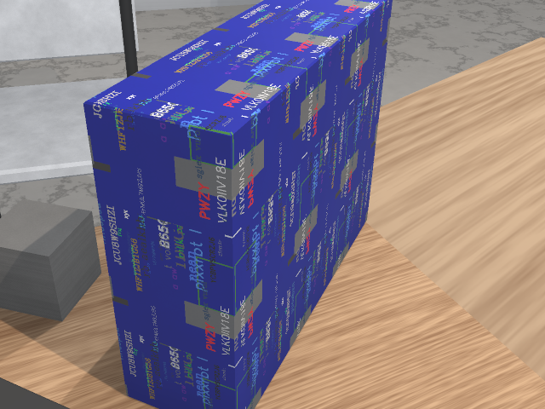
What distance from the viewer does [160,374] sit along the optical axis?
303 mm

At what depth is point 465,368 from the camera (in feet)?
1.131

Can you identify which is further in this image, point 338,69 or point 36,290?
point 36,290

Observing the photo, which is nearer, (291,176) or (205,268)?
(205,268)

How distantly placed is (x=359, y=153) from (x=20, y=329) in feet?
0.726

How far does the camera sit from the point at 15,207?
38.4 centimetres

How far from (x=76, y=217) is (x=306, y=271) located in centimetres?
13.8

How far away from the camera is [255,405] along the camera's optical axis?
0.318m

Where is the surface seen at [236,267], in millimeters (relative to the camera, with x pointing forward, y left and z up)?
(252, 14, -24)

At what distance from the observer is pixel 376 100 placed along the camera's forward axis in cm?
40.2

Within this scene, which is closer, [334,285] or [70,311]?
[70,311]

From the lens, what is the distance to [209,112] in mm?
233

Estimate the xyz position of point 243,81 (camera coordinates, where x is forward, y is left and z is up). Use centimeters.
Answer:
(25.9, 1.1, 4.9)

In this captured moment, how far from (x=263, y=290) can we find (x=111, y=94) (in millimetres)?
107

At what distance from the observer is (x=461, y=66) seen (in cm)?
299.6

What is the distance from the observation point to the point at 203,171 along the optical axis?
231 millimetres
